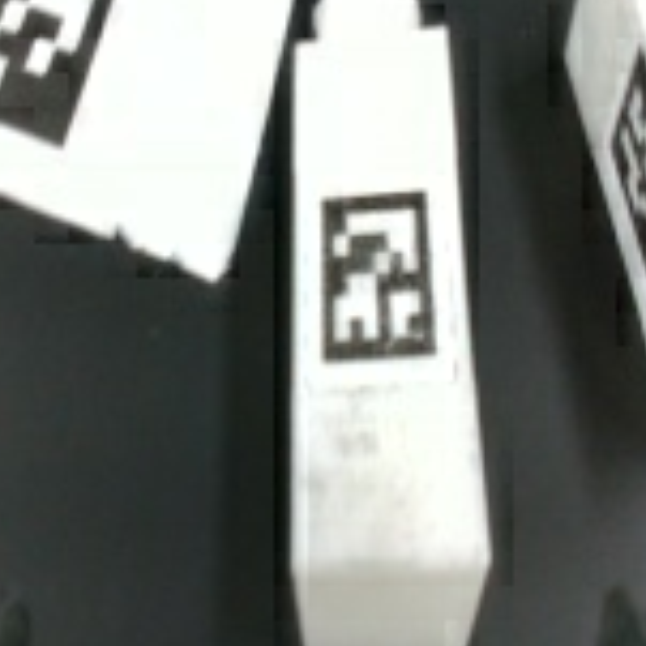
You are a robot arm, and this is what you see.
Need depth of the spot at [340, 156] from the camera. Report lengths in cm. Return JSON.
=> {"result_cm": 13.2}
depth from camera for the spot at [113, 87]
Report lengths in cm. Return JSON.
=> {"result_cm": 17.8}
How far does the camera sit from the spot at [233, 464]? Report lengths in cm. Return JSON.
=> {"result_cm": 14.7}
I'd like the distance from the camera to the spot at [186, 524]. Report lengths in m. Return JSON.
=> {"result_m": 0.143}
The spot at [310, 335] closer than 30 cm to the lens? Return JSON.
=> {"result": true}
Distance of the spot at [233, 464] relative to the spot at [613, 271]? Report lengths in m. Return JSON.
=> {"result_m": 0.089}
